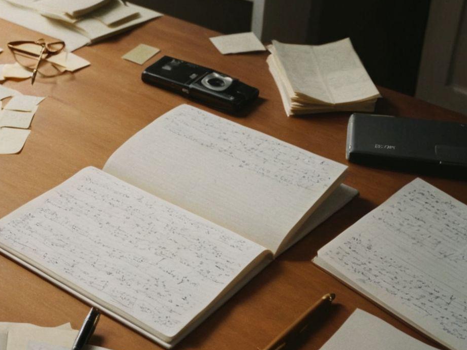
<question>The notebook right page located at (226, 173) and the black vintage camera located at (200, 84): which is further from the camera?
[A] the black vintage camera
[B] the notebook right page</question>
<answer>A</answer>
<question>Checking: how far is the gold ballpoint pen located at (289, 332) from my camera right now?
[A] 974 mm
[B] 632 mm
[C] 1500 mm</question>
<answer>B</answer>
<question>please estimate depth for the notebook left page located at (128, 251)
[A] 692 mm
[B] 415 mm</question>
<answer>A</answer>
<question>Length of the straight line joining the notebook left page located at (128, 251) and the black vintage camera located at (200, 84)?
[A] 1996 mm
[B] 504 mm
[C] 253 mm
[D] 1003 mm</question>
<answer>C</answer>
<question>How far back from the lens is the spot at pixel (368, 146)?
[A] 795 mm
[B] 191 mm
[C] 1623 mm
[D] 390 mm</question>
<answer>A</answer>
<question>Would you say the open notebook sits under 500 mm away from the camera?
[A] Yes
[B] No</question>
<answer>B</answer>
